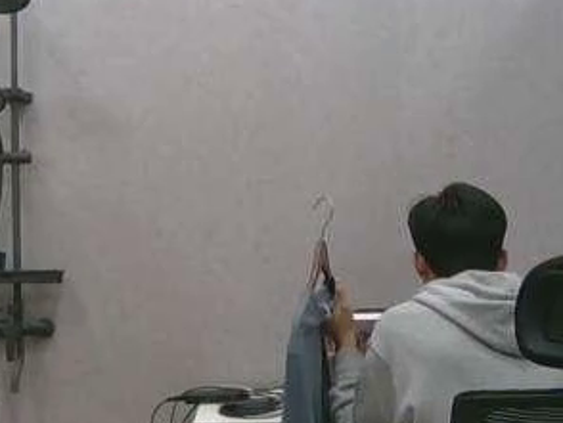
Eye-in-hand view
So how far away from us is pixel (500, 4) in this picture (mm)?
It's 2447 millimeters away.
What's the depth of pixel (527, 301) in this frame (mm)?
1029 millimeters or so.
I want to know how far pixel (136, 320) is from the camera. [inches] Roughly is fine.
Roughly 91 inches.
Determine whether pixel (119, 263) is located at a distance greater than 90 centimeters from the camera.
yes
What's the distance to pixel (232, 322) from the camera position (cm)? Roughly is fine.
Around 233 centimeters.
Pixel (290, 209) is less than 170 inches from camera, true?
yes
